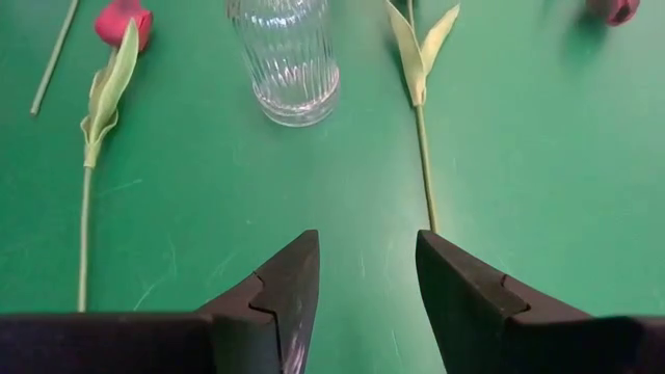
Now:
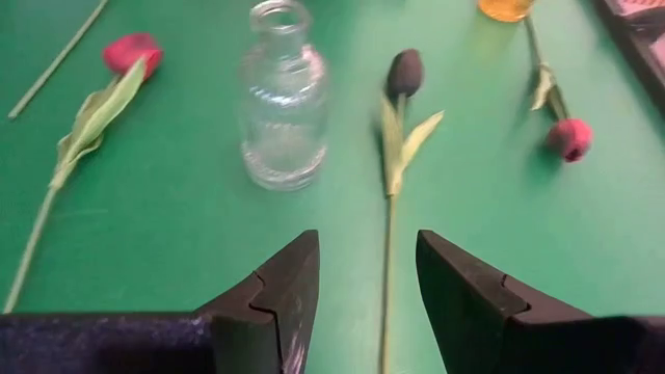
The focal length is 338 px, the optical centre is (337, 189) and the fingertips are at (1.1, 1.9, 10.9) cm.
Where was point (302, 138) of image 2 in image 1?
[311, 61]
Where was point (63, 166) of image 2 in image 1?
[91, 147]
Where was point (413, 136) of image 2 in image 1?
[429, 38]
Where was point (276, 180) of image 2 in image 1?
[296, 114]
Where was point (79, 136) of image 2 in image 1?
[96, 116]
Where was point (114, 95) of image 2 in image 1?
[117, 66]
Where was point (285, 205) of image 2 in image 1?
[310, 138]
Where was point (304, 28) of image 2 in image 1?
out of view
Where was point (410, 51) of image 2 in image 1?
out of view
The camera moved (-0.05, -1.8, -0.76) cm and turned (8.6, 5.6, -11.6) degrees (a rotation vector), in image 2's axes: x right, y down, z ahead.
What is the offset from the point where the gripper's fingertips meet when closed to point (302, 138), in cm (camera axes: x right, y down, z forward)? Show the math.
Match in image 1: (311, 61)
Lens distortion: small
Corrected for the turn = (311, 61) rotated by (-8.6, -5.6, 11.6) degrees = (300, 109)
Disparity in y = 109 - 138 = -29 px
Pixels from centre = 109 - 189 = -80 px
Depth = (focal length · move down - pixels from centre · move ahead) / disparity = (338 · (-1.8) - (-80) · (-0.76)) / (-29) = (-608.4 - 60.8) / (-29) = -669.2 / (-29) = 23.1 cm
Right of the camera = (x - centre x) · depth / focal length = (302 - 337) · 23.1 / 338 = -2.4 cm
Down from the camera = (y - centre y) · depth / focal length = (138 - 189) · 23.1 / 338 = -3.5 cm
Offset = (right, down, depth) - fingertips = (-2.4, -3.5, 23.1) - (1.1, 1.9, 10.9) = (-3.5, -5.4, 12.2) cm
If I closed now, would that point be between the fingertips? no
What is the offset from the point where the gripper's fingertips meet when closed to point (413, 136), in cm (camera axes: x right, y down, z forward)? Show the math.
Match in image 1: (429, 38)
Lens distortion: small
Corrected for the turn = (429, 38) rotated by (-8.6, -5.6, 11.6) degrees = (412, 114)
Disparity in y = 114 - 136 = -22 px
Pixels from centre = 114 - 189 = -75 px
Depth = (focal length · move down - pixels from centre · move ahead) / disparity = (338 · (-1.8) - (-75) · (-0.76)) / (-22) = (-608.4 - 57) / (-22) = -665.4 / (-22) = 30.2 cm
Right of the camera = (x - centre x) · depth / focal length = (413 - 337) · 30.2 / 338 = 6.8 cm
Down from the camera = (y - centre y) · depth / focal length = (136 - 189) · 30.2 / 338 = -4.7 cm
Offset = (right, down, depth) - fingertips = (6.8, -4.7, 30.2) - (1.1, 1.9, 10.9) = (5.7, -6.6, 19.3) cm
If I closed now, would that point be between the fingertips? no
